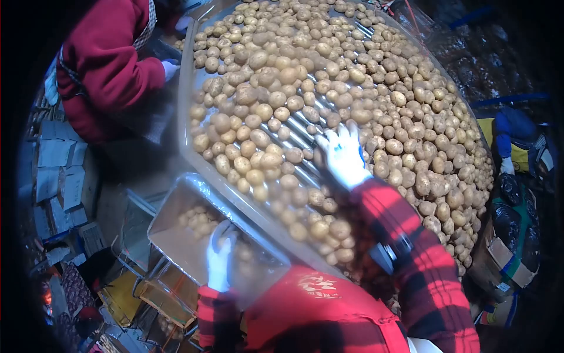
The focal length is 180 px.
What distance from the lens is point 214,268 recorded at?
346 mm

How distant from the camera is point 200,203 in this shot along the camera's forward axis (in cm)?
65.7

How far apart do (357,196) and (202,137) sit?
1.316 feet

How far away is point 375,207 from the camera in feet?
1.00

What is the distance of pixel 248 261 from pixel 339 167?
518 mm

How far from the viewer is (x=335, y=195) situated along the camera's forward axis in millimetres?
453

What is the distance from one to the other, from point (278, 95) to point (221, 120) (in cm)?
15.6

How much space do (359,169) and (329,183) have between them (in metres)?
0.11

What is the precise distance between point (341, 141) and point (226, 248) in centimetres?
34.7

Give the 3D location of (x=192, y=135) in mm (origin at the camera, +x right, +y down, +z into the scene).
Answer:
(-271, -162, 413)

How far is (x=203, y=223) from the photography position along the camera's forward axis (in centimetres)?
66.5

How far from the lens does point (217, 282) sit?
0.34 meters

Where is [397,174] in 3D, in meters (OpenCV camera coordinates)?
(0.263, -0.055, 0.404)

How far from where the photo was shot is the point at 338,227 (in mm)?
435

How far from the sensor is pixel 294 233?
451 millimetres

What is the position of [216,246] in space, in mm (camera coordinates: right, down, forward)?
(-177, 114, 374)

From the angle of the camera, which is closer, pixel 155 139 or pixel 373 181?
pixel 373 181

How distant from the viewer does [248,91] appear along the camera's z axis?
0.38m

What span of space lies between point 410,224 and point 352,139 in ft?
0.73
